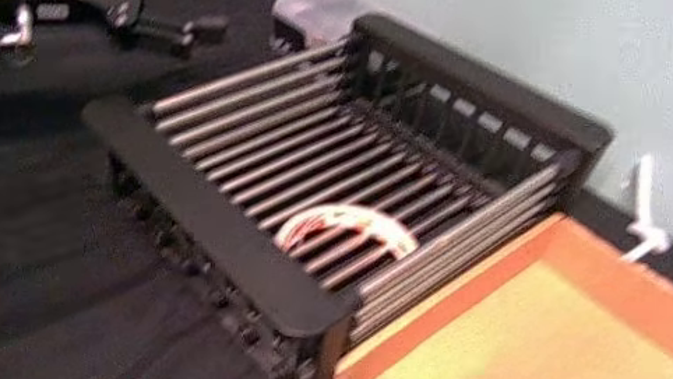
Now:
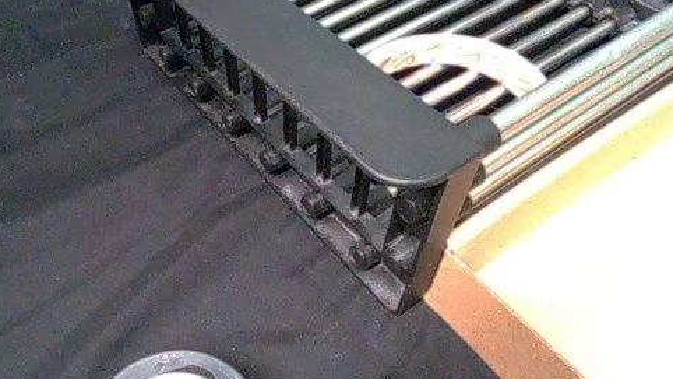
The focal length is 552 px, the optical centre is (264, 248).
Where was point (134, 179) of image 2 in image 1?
[109, 309]
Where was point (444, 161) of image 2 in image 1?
[325, 320]
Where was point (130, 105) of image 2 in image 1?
[106, 247]
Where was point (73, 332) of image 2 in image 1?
out of view
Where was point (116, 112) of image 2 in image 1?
[95, 252]
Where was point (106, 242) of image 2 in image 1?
[86, 360]
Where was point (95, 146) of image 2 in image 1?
[77, 280]
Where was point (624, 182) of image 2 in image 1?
[469, 321]
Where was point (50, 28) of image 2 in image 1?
[41, 178]
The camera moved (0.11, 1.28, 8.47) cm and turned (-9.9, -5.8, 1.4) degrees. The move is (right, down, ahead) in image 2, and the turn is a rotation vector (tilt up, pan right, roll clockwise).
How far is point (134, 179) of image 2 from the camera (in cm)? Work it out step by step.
In image 1: (109, 309)
Lens distortion: small
With the camera's turn undone = (109, 309) rotated by (9.9, 5.8, -1.4) degrees = (169, 216)
Disparity in y = 216 − 179 = 37 px
Pixels from centre = 216 − 248 = -32 px
Depth = (focal length × move down − pixels from centre × move ahead) ÷ disparity = (552 × 1.28 − (-32) × 8.47) ÷ 37 = (706.56 − (-271.04)) ÷ 37 = 977.6 ÷ 37 = 26.4 cm
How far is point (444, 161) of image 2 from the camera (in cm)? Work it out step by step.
In image 1: (325, 320)
Lens distortion: small
With the camera's turn undone = (325, 320) rotated by (9.9, 5.8, -1.4) degrees = (382, 222)
Disparity in x = 382 − 444 = -62 px
Pixels from centre = 382 − 264 = 118 px
Depth = (focal length × move right − pixels from centre × move ahead) ÷ disparity = (552 × 0.11 − 118 × 8.47) ÷ (-62) = (60.72 − 999.46) ÷ (-62) = -938.74 ÷ (-62) = 15.1 cm
